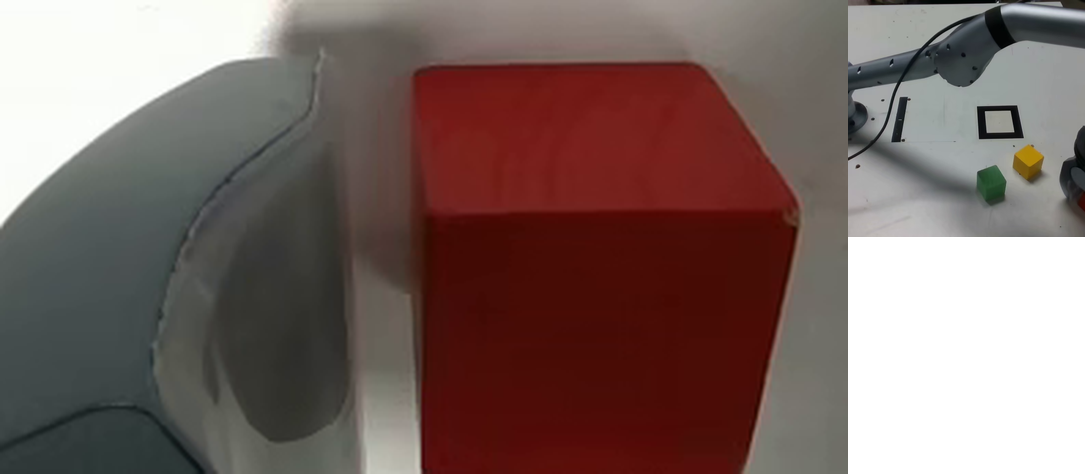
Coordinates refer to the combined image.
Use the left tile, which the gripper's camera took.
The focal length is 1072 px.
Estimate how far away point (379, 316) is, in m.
0.169
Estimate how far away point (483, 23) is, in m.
0.145
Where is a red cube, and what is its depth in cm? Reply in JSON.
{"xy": [597, 290], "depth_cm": 11.9}
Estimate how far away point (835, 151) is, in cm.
15.2
